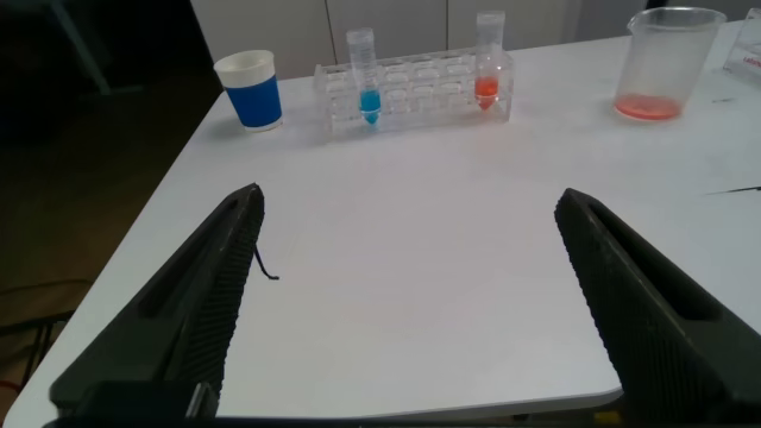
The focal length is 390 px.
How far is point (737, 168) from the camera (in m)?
0.37
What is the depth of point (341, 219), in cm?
37.6
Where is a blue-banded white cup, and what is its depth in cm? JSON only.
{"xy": [244, 69], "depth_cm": 47.3}
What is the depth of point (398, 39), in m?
1.34
